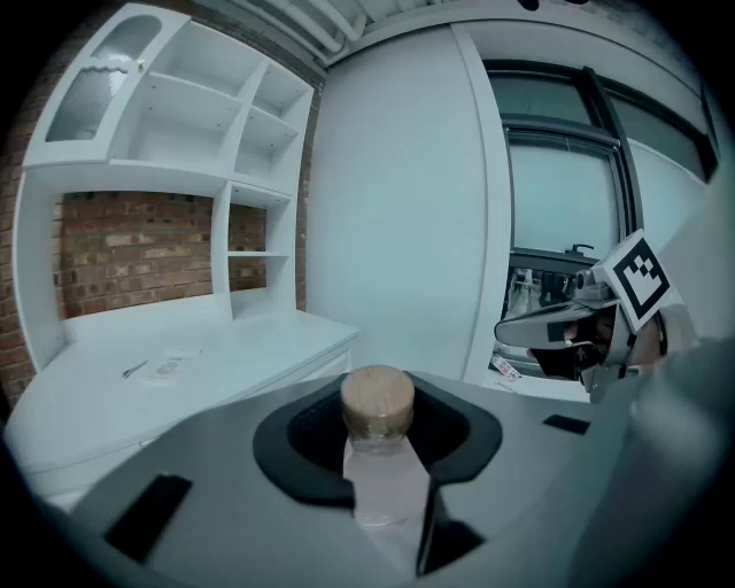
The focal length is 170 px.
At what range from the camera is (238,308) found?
657mm

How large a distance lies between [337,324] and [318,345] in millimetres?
174

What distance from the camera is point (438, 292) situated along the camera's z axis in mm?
751

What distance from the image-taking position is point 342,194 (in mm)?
930

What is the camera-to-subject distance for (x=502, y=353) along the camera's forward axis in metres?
0.872

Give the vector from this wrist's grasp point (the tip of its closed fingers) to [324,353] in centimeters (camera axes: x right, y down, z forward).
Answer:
(-12.6, 10.7, 32.5)

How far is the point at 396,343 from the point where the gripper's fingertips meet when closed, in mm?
819

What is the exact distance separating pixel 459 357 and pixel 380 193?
0.900 m

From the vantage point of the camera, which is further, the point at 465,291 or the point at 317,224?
the point at 317,224

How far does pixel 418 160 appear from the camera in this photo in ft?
2.291

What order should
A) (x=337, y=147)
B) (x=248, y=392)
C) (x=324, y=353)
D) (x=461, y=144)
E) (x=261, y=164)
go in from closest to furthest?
(x=248, y=392) → (x=324, y=353) → (x=461, y=144) → (x=261, y=164) → (x=337, y=147)

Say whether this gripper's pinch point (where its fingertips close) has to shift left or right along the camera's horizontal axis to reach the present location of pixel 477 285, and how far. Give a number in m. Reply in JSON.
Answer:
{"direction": "right", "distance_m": 0.448}

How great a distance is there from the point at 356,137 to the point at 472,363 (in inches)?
54.13

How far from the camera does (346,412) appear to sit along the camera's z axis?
78 millimetres

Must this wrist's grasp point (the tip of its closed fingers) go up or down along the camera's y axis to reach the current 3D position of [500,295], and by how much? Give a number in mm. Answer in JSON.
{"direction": "up", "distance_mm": 40}

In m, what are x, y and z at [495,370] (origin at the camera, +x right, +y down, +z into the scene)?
(0.740, 0.457, 0.834)

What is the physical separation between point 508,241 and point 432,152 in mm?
535

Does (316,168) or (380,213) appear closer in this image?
(380,213)

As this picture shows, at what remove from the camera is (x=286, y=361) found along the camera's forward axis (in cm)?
35.8

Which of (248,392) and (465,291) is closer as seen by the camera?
(248,392)

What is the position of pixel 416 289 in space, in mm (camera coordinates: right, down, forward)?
(222, -12, 800)

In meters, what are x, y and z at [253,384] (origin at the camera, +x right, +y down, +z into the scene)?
(-0.215, 0.170, 0.265)

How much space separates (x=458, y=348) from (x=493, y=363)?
364 mm

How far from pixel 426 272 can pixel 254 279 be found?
896 millimetres

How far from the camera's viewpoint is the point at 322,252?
1.057m

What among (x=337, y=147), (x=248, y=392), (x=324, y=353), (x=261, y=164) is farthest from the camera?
(x=337, y=147)

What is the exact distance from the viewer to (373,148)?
0.794 metres
